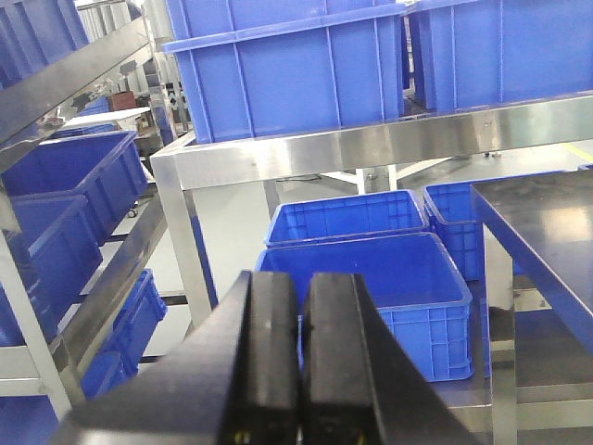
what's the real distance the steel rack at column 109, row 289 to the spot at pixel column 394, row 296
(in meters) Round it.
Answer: Estimated: 0.66 meters.
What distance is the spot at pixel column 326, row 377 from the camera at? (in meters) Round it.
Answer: 0.08 meters or so.
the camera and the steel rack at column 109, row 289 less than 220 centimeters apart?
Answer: Yes
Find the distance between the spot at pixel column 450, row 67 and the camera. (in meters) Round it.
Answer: Its depth is about 0.66 meters.
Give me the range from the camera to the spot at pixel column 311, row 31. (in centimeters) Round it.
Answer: Close to 65 centimeters.
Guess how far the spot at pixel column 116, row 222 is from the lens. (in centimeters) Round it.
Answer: Estimated at 115 centimeters.
